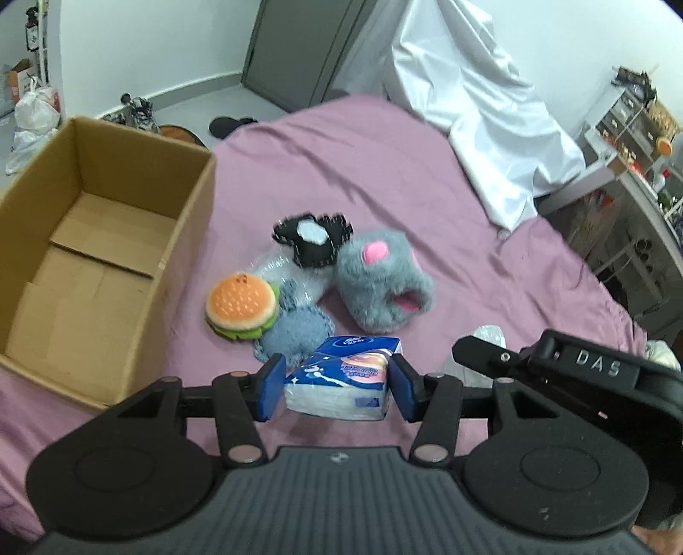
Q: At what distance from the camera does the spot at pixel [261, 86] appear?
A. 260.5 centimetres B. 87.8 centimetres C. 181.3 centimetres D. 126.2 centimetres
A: D
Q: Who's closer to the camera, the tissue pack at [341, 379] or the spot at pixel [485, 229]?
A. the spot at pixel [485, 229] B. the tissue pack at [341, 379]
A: B
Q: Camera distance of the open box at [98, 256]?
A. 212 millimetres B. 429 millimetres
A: A
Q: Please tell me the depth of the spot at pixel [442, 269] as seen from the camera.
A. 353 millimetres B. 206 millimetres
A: A
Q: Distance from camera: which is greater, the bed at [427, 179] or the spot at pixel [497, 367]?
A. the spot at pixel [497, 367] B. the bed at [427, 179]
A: B
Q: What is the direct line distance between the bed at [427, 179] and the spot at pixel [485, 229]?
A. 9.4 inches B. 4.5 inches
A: B
